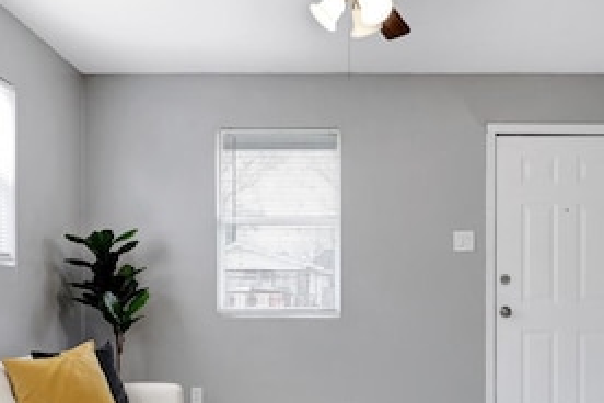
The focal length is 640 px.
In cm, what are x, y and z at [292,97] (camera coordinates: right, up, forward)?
(-5, 65, 432)

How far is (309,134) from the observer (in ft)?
14.2

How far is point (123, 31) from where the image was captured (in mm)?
3699

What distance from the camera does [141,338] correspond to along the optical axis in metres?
4.17

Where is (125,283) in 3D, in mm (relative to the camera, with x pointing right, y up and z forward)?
(-1050, -509, 3909)

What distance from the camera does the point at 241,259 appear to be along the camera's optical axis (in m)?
4.26

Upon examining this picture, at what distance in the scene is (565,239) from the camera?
4100mm

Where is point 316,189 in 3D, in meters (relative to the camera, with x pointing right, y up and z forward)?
(0.11, 0.06, 4.28)

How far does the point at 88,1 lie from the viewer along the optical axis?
3.32 m

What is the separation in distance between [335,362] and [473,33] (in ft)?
6.98

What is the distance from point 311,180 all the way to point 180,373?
1524 millimetres

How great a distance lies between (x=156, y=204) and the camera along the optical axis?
14.1ft

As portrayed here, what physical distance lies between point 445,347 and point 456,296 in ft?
1.10

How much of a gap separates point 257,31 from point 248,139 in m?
0.88

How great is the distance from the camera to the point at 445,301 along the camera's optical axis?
408 cm

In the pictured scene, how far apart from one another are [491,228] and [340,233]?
0.98 metres

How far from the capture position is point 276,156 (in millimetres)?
4329

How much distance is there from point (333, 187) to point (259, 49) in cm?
97
